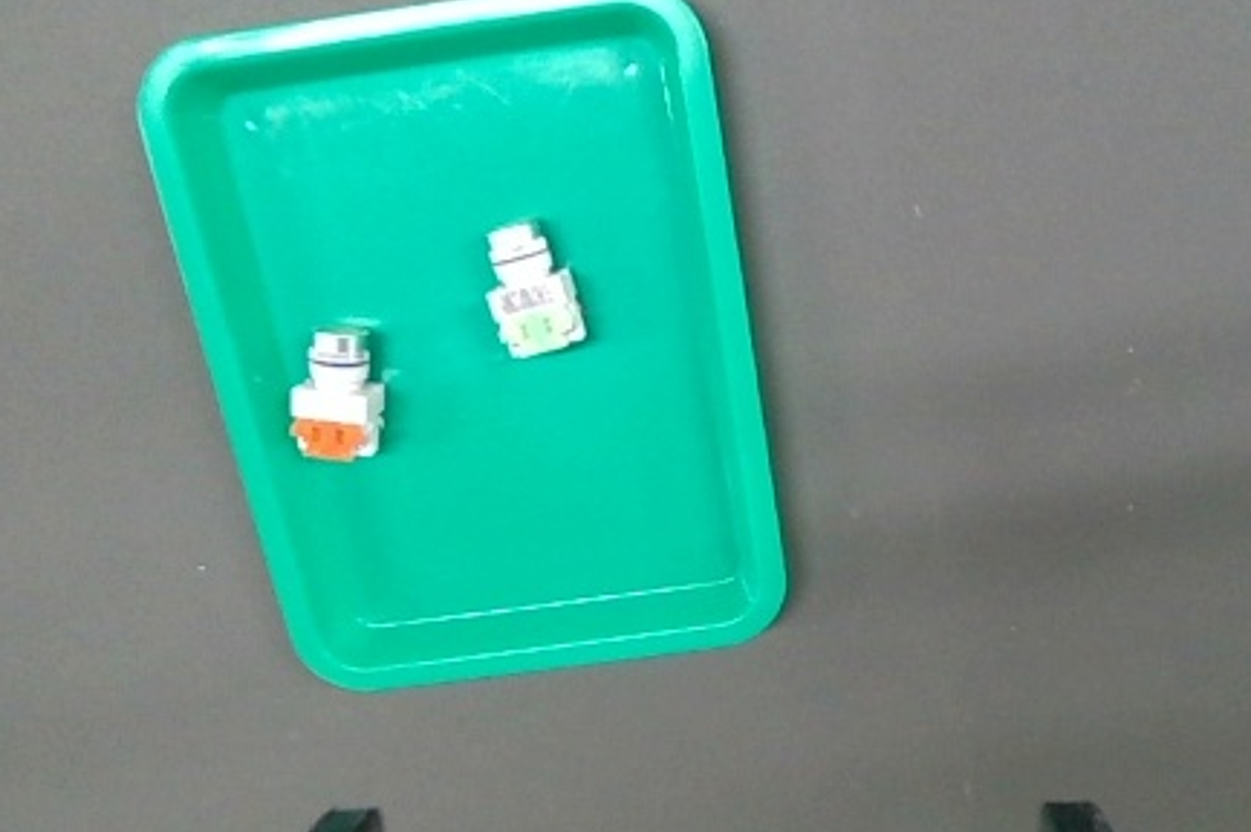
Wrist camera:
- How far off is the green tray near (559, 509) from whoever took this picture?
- About 23.5 in.
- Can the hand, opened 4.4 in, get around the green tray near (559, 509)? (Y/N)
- N
